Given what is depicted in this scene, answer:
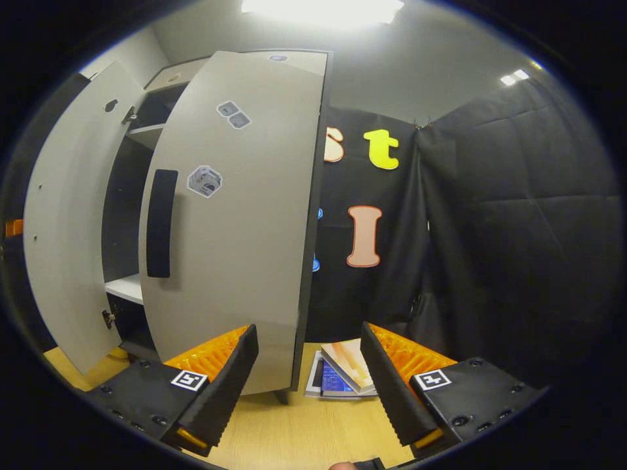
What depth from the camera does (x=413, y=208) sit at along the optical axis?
95.4cm

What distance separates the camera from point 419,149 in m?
0.96

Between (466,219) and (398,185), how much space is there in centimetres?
40.5

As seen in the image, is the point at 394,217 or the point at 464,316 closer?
the point at 464,316

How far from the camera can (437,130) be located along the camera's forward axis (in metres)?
0.82

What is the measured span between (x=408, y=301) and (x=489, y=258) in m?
0.51

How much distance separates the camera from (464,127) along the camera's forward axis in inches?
24.62

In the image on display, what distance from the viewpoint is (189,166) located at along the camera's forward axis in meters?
0.26

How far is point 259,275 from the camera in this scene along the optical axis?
1.054 feet

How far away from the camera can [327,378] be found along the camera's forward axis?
0.47 metres

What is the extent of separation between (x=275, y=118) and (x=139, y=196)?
0.48m

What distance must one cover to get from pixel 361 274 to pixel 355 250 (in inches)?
5.03

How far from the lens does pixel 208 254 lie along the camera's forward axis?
284 mm

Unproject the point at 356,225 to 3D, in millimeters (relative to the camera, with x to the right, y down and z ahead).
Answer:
(193, -49, 928)

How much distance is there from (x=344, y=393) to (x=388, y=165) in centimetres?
109.0

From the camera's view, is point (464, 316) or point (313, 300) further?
point (313, 300)

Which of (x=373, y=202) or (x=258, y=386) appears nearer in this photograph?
(x=258, y=386)

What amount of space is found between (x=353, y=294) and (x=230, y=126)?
88.3 cm

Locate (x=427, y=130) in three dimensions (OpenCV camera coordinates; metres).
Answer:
(0.631, -0.661, 0.899)

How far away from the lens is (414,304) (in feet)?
3.03

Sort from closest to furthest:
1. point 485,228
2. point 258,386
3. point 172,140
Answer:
point 172,140 → point 258,386 → point 485,228

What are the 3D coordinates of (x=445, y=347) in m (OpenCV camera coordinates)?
(0.596, 0.564, 0.669)

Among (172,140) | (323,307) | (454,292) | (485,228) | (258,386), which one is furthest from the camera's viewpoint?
(323,307)
